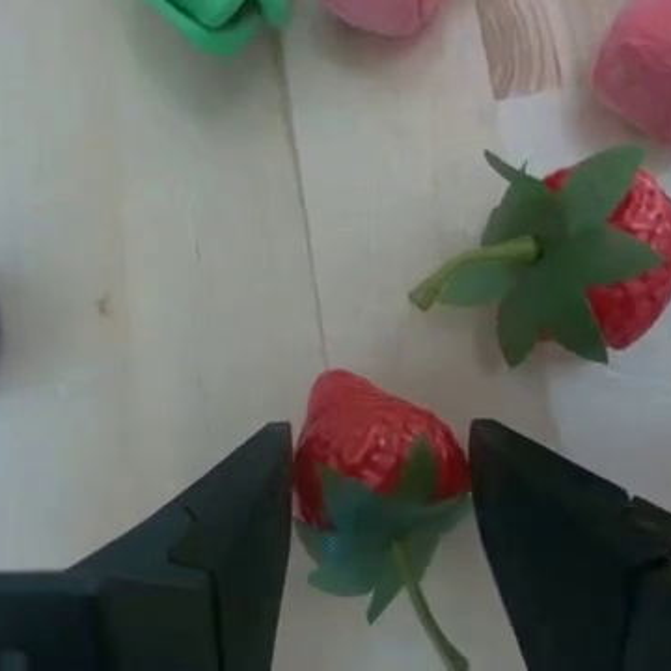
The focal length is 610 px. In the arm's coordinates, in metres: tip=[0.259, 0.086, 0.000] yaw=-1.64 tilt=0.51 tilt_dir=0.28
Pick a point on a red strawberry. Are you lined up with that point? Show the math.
Red strawberry: at (366, 427)
Where the gripper would land: (383, 442)
Offset right in the picture ≈ -0.002 m
Offset up in the picture ≈ 0.003 m
Picture right, in the arm's axes = (cos(yaw), sin(yaw)) = (cos(-1.64), sin(-1.64)) = (-0.069, -0.998)
Picture up, in the arm's axes = (-sin(yaw), cos(yaw)) = (0.998, -0.069)
Move = offset right × picture right + offset up × picture up = -0.002 × (-0.069, -0.998) + 0.003 × (0.998, -0.069) = (0.003, 0.002) m
Target = tip + move = (0.259, 0.086) + (0.003, 0.002) = (0.262, 0.088) m
Distance to move = √(0.003² + 0.002²) = 0.004 m
Lined up (within 0.02 m)? 0.004 < 0.02, so yes
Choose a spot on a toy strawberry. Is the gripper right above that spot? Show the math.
Toy strawberry: at (580, 263)
Where the gripper would land: (383, 442)
Offset right in the picture ≈ 0.032 m
Offset up in the picture ≈ 0.029 m
Picture right, in the arm's axes = (cos(yaw), sin(yaw)) = (cos(-1.64), sin(-1.64)) = (-0.069, -0.998)
Picture up, in the arm's axes = (-sin(yaw), cos(yaw)) = (0.998, -0.069)
Move = offset right × picture right + offset up × picture up = 0.032 × (-0.069, -0.998) + 0.029 × (0.998, -0.069) = (0.027, -0.034) m
Target = tip + move = (0.259, 0.086) + (0.027, -0.034) = (0.286, 0.052) m
Distance to move = √(0.027² + (-0.034)²) = 0.043 m
Lined up (within 0.02 m)? 0.043 ≥ 0.02, so no
